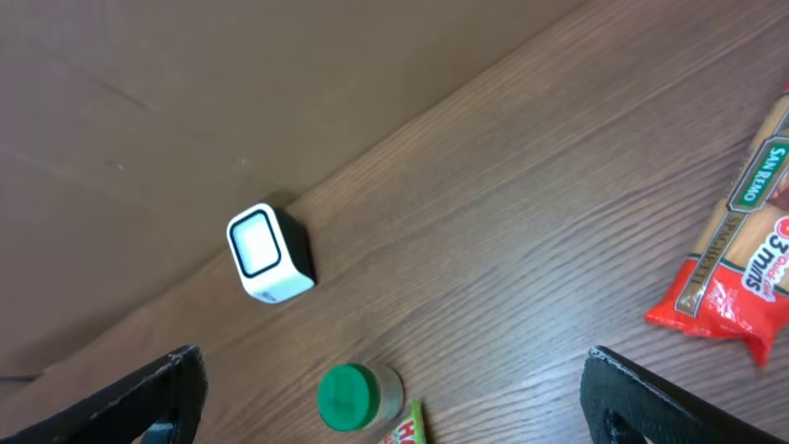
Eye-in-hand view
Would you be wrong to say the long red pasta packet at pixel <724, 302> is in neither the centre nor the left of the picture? no
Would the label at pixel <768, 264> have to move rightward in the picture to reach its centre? no
